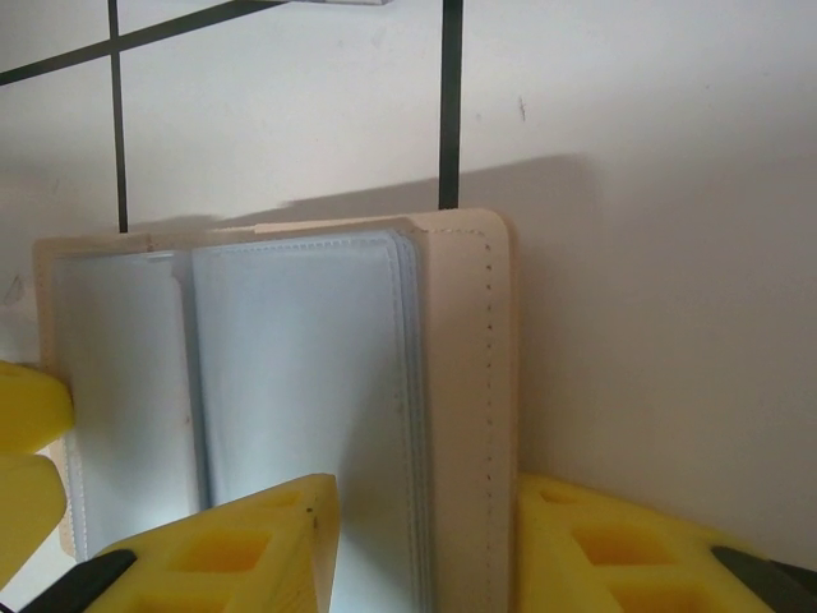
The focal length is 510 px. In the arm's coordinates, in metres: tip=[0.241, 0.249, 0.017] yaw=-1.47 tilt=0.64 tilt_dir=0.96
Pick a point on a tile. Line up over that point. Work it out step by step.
Tile: pixel (294, 102)
Spot straight below the gripper: (419, 498)
Gap right in the image ~ -0.030 m
Gap up in the image ~ 0.078 m
Image right, in the arm's axes = (cos(yaw), sin(yaw)) = (cos(-1.47), sin(-1.47)) = (0.101, -0.995)
Image up, in the arm's axes = (-sin(yaw), cos(yaw)) = (0.995, 0.101)
Move = gap right * image right + gap up * image up = -0.030 * (0.101, -0.995) + 0.078 * (0.995, 0.101) = (0.075, 0.038) m
Target = tip + move = (0.241, 0.249) + (0.075, 0.038) = (0.316, 0.287) m
Distance to move = sqrt(0.075**2 + 0.038**2) = 0.084 m
Lined up to begin with (within 0.02 m)? 0.084 >= 0.02, so no
